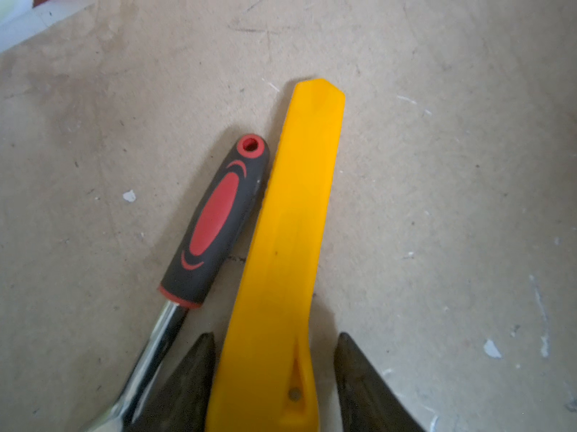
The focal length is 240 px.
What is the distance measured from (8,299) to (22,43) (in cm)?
11.7

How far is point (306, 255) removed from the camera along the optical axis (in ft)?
0.294

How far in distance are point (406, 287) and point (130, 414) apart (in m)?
0.114

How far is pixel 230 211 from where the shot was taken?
3.51 inches

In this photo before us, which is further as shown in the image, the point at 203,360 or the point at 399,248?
the point at 399,248

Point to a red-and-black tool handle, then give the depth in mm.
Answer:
(218,220), 88 mm

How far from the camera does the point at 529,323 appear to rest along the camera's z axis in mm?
106

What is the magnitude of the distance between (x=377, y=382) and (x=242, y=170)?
77 millimetres

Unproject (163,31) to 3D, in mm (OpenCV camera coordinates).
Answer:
(-63, -87, 118)

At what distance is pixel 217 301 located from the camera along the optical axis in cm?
10.0

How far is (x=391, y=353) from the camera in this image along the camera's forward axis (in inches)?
3.99

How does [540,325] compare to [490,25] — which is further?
[490,25]

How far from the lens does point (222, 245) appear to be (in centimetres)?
8.9

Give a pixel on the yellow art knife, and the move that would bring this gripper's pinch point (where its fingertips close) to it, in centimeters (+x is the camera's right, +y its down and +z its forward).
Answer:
[289, 243], offset (0.5, -4.0, -0.7)

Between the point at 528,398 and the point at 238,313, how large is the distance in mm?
120

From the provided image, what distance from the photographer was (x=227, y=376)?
0.078m

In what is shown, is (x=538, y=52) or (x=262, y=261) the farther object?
(x=538, y=52)

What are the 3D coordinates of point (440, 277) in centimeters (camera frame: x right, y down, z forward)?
(6.4, 2.4, 10.7)

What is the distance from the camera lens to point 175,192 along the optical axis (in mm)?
106
